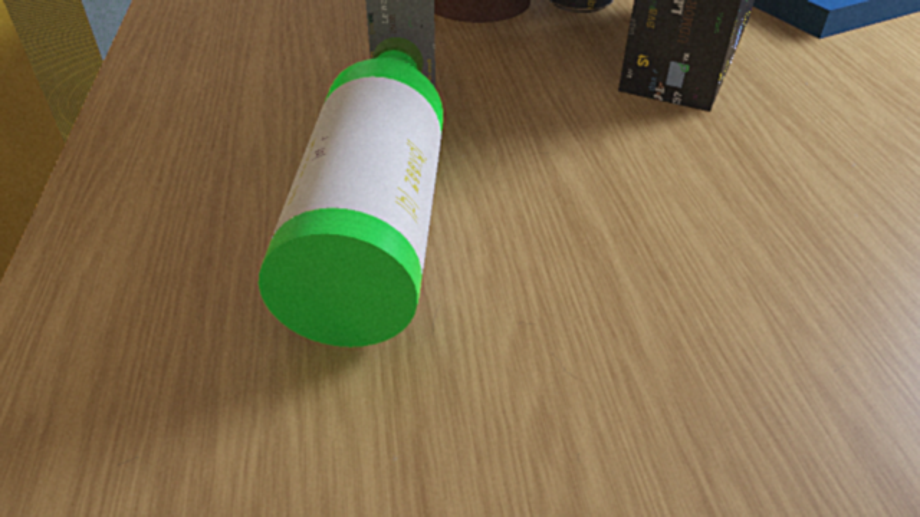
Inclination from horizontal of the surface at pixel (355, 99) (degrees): 12
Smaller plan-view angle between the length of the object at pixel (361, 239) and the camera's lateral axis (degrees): 87
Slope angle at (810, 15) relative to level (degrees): 90
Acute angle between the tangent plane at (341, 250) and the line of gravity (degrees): 0
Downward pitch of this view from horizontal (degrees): 42
